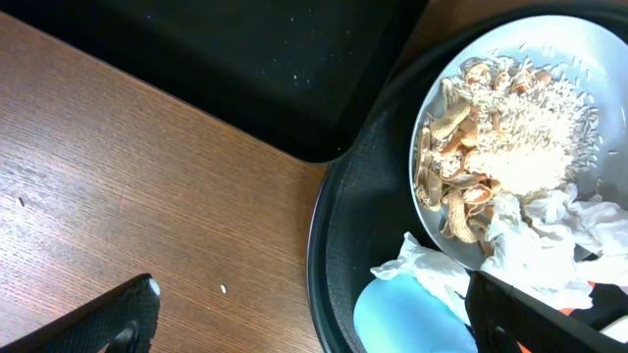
From this vantage point, how far off is the pale blue cup located at (x=407, y=319)?
Answer:
Approx. 0.206 metres
Please report the distance between the lens and the spot at (x=600, y=261).
Answer:
Approx. 0.228 metres
Now find how far the spot at (x=600, y=261) is from the pale blue cup located at (x=407, y=319).
Answer:
Approx. 0.150 metres
